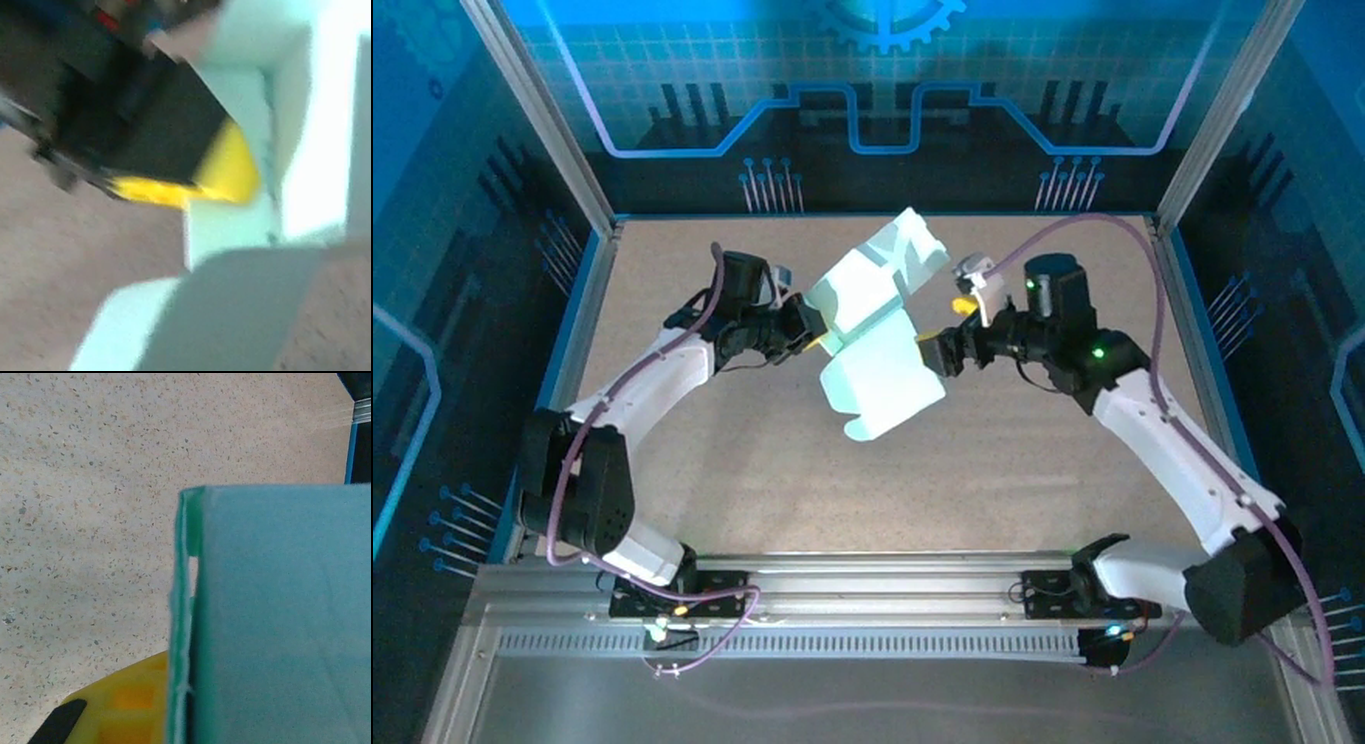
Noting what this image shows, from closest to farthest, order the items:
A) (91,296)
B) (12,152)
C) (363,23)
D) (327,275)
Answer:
(363,23)
(327,275)
(91,296)
(12,152)

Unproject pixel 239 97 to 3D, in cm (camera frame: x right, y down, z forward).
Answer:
(2.6, -4.1, 27.5)

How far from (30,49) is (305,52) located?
0.359 feet

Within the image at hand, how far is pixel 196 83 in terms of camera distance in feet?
0.856

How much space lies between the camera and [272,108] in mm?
276

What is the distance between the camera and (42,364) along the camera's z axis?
0.461 m

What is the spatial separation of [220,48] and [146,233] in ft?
0.911

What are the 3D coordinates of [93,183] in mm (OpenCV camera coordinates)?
(-39, 0, 269)

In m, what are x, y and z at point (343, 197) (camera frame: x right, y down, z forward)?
(0.036, 0.003, 0.129)

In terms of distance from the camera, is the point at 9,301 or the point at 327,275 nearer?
the point at 327,275

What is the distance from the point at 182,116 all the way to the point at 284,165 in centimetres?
4.9

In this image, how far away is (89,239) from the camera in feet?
1.760

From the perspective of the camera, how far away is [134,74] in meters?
0.260

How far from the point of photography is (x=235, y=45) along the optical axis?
0.259 meters

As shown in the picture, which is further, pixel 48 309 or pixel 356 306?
pixel 48 309

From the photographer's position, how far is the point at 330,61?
218 millimetres

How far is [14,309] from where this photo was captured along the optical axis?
511mm

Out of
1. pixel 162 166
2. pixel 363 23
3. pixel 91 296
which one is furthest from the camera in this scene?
pixel 91 296

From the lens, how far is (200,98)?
260mm

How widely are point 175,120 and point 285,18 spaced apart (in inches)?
2.44

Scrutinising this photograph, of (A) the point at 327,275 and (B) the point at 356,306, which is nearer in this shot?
(B) the point at 356,306

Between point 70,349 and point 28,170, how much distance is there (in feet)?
0.773
